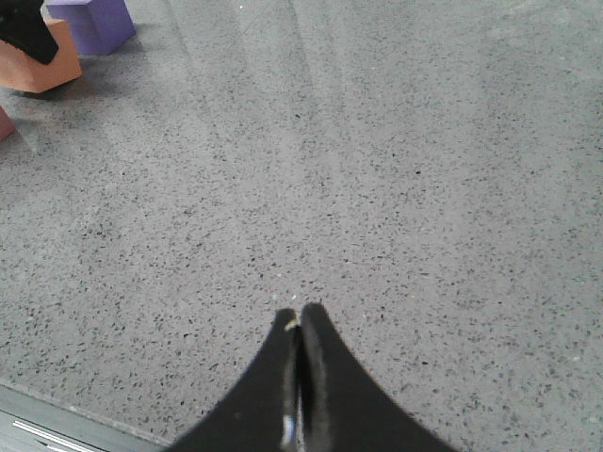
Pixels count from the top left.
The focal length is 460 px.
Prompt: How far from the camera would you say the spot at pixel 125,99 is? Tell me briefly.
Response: Somewhere near 467 millimeters.

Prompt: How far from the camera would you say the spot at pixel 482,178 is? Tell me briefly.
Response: Somewhere near 294 millimeters.

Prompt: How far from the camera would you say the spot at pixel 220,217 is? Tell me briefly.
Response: Somewhere near 313 millimeters.

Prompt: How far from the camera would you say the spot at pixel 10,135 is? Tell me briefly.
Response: Somewhere near 451 millimeters.

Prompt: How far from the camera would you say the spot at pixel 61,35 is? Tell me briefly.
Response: Somewhere near 477 millimeters.

